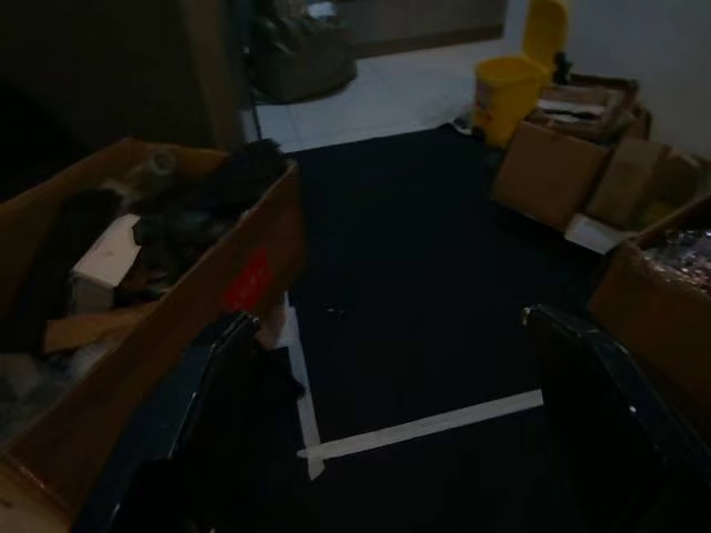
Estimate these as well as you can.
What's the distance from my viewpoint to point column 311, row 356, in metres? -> 1.093 metres
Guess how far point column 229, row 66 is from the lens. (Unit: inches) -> 32.2 inches
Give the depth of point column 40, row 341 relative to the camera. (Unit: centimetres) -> 53.6 centimetres
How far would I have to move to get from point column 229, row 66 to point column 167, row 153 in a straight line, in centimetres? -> 30.7 centimetres
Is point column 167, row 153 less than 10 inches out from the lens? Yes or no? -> no
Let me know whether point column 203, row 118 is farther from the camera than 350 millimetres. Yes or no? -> yes
